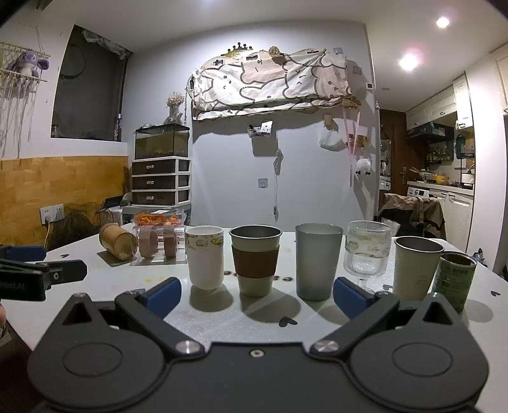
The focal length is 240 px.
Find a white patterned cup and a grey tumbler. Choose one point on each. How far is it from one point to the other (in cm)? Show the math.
White patterned cup: pixel (205, 240), depth ≈ 35.4 cm
Grey tumbler: pixel (318, 241), depth ≈ 32.8 cm
Offset in the image plane ≈ 16.5 cm
Depth offset = 35.4 - 32.8 = 2.6 cm
Distance = sqrt(offset in the image plane^2 + depth offset^2) = sqrt(16.5^2 + 2.6^2) = 16.7 cm
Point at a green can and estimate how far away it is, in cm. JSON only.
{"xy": [456, 268], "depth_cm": 25.2}
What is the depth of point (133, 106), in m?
1.435
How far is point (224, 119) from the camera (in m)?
1.324
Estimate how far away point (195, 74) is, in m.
1.276
